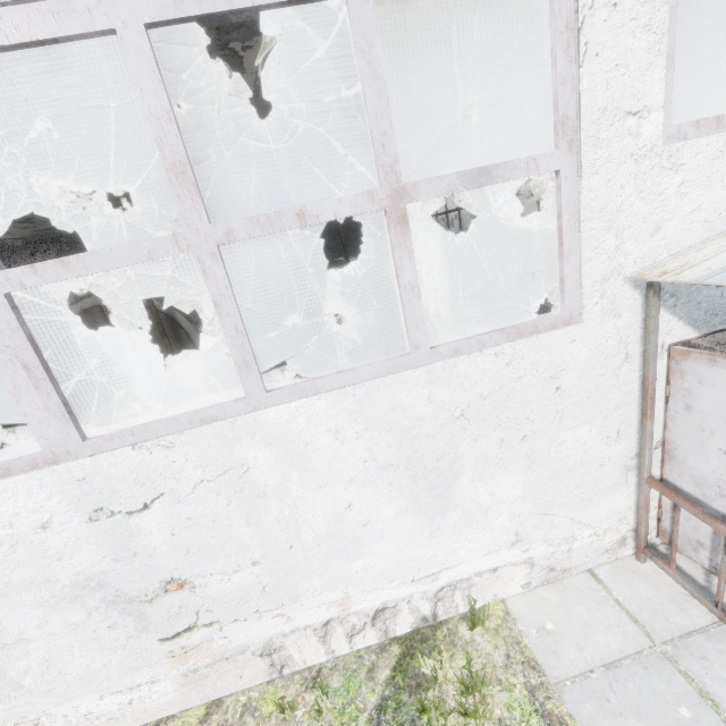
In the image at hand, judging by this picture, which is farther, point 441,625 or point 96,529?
point 441,625

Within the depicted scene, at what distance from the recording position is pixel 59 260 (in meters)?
2.22

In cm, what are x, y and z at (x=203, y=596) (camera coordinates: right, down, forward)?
(-135, 197, 307)

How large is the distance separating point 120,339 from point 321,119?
26.0 feet

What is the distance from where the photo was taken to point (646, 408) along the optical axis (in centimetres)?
319

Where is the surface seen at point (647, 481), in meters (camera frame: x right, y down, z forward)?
(2.66, 1.11, 3.39)

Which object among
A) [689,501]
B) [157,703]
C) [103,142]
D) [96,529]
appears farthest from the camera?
[103,142]

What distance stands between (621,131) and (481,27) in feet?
22.1

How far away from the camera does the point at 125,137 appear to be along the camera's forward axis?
8.41m

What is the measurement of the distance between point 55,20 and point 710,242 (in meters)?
4.49

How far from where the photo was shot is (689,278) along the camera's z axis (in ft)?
7.99

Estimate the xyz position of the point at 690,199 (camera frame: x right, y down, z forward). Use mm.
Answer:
(2525, -1265, 2801)

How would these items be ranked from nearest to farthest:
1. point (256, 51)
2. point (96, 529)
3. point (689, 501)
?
point (96, 529)
point (689, 501)
point (256, 51)

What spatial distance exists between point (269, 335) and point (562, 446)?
1670 centimetres

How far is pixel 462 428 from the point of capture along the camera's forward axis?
304cm

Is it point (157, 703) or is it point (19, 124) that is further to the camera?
point (19, 124)

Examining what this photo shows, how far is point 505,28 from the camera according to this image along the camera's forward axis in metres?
7.38

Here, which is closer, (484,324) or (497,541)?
(497,541)

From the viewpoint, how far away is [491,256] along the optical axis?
436 inches

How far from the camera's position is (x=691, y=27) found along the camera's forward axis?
5898 mm

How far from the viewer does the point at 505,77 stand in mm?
10227

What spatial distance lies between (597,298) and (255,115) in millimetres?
9249

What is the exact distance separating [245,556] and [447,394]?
84.6 inches
